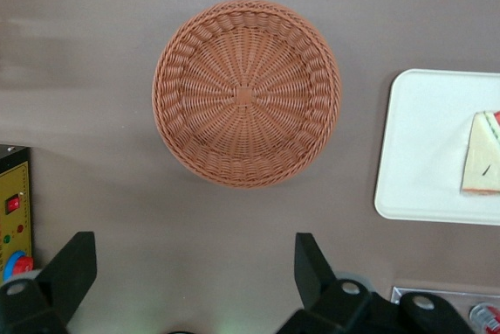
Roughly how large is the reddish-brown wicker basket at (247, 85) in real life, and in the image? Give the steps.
True span ≈ 29.0 cm
Edge pixels: (246, 0), (246, 187)
Span in the image = 187 - 0 = 187 px
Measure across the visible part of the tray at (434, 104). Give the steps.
True span ≈ 26.7 cm
Edge pixels: (436, 220), (444, 71)
Span in the image = √((444 - 436)² + (220 - 71)²) = 149 px
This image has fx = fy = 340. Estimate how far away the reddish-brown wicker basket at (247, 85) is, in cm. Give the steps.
Distance from the camera = focal length · true span / span in the image = 340 · 29.0 / 187 = 52.7 cm
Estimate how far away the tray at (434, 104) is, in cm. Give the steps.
Distance from the camera = focal length · true span / span in the image = 340 · 26.7 / 149 = 60.9 cm
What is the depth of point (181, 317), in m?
0.673
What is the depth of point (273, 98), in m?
0.564
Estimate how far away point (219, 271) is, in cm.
65.0
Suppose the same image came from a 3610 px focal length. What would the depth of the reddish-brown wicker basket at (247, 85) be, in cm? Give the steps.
Distance from the camera = focal length · true span / span in the image = 3610 · 29.0 / 187 = 559.8 cm
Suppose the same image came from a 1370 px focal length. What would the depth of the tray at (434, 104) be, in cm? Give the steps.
Distance from the camera = focal length · true span / span in the image = 1370 · 26.7 / 149 = 245.5 cm
